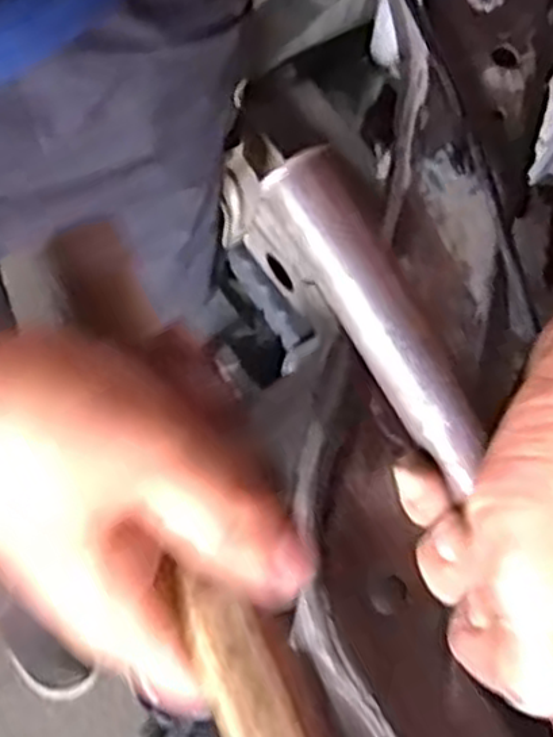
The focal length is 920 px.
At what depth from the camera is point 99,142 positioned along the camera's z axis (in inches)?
20.78

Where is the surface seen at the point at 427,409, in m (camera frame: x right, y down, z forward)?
(0.041, 0.011, 0.250)

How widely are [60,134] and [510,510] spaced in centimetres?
37.6

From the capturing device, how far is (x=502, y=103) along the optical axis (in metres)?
0.359

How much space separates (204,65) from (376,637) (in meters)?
0.349

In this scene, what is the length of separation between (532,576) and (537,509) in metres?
0.016

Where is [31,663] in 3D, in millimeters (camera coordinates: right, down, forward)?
(-286, 344, 1089)

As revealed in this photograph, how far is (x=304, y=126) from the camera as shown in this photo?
728 millimetres

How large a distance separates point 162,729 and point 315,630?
0.969 ft

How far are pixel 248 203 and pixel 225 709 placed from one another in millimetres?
477

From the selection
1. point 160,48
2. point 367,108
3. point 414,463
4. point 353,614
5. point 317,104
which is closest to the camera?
point 414,463

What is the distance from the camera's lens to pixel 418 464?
24.9 cm

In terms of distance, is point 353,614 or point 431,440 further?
point 353,614

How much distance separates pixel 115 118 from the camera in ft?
1.691

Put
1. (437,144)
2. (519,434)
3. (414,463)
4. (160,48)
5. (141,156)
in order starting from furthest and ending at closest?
(141,156)
(160,48)
(437,144)
(414,463)
(519,434)

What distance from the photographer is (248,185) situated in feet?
2.256

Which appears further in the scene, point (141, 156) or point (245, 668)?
point (141, 156)

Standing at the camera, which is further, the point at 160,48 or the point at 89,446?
the point at 160,48

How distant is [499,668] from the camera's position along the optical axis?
0.772 feet

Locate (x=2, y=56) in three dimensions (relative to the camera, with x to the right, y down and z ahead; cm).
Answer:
(-13.2, -15.1, 44.3)

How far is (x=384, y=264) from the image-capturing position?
0.254 meters

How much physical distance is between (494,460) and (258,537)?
76 mm

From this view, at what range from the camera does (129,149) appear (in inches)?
21.37
